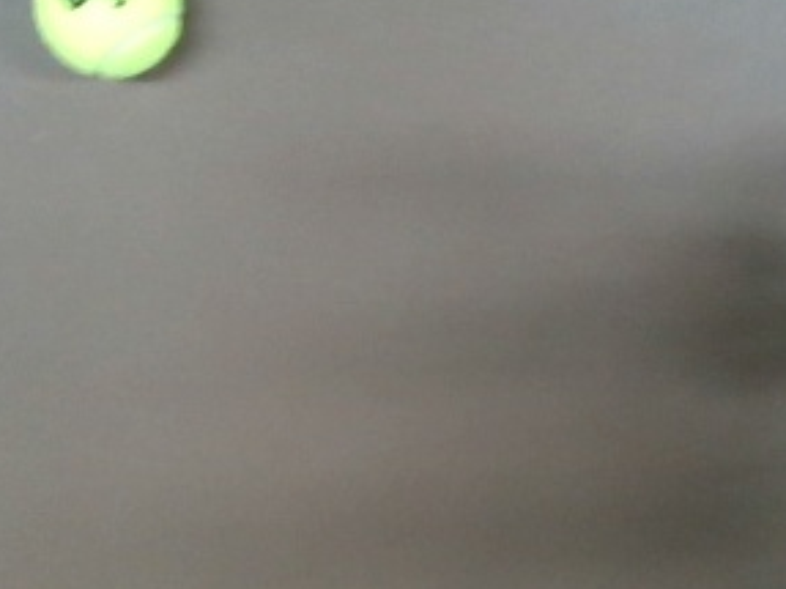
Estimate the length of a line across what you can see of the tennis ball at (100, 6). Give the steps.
Actual size ≈ 6.9 cm
Endpoints: (34, 6), (182, 6)
Apparent size = 182 − 34 = 148 px
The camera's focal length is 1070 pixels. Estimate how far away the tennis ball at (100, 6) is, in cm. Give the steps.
Distance from the camera = focal length × actual size ÷ apparent size = 1070 × 6.9 ÷ 148 = 49.9 cm
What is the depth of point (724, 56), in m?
0.63
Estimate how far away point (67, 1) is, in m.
0.50
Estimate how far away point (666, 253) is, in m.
0.65
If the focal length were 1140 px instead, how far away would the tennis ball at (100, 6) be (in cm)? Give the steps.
Distance from the camera = focal length × actual size ÷ apparent size = 1140 × 6.9 ÷ 148 = 53.1 cm
